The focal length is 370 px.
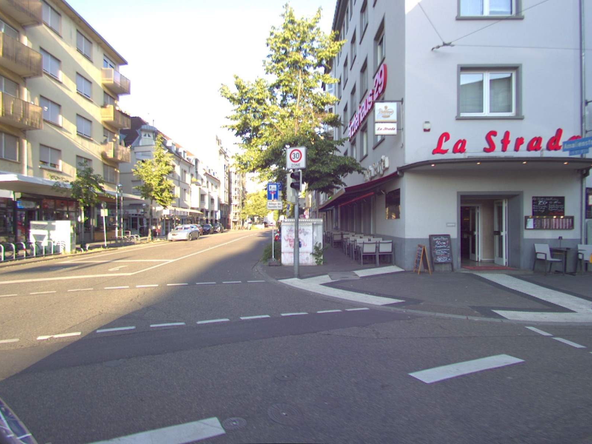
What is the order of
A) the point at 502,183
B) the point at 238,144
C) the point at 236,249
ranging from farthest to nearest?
1. the point at 236,249
2. the point at 238,144
3. the point at 502,183

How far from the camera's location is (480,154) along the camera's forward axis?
11745 millimetres

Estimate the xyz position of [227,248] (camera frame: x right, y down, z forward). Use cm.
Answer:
(-423, 159, 2273)

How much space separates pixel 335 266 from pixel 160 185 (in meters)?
22.6

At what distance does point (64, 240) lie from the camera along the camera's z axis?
18233 millimetres

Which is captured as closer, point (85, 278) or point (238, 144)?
point (85, 278)

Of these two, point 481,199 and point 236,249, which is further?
point 236,249

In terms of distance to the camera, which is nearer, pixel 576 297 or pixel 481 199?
pixel 576 297

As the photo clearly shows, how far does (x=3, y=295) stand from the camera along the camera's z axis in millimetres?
8014

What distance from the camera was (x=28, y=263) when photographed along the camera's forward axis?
1478 cm

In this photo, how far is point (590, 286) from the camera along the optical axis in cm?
974

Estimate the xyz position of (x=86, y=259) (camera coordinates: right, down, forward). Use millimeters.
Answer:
(-9672, 1688, 16814)

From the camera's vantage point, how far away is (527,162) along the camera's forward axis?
32.9 feet

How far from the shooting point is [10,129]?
20.7 m

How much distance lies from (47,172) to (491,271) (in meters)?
25.9

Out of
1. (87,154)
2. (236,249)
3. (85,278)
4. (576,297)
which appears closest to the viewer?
(576,297)

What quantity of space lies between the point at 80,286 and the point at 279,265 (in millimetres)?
6394

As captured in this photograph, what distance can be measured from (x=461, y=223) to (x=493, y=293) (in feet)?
11.1

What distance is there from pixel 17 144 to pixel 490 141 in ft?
80.4

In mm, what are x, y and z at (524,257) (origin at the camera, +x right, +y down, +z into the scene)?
(7153, 1075, 11735)

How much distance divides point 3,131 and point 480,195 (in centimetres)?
2404

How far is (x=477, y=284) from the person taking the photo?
9855 mm

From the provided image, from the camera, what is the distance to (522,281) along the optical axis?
10.4 m
